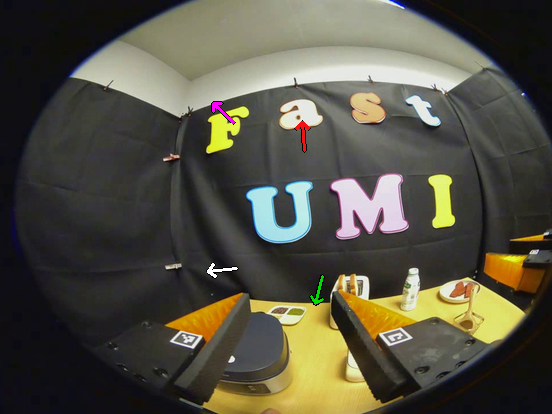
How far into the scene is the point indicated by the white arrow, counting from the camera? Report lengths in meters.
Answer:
0.959 m
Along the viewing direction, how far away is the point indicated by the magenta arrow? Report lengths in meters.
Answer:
1.130 m
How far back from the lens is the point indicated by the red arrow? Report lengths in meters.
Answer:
0.892 m
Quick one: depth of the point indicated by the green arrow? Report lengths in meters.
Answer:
0.762 m
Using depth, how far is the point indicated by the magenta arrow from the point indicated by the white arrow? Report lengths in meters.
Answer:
1.314 m
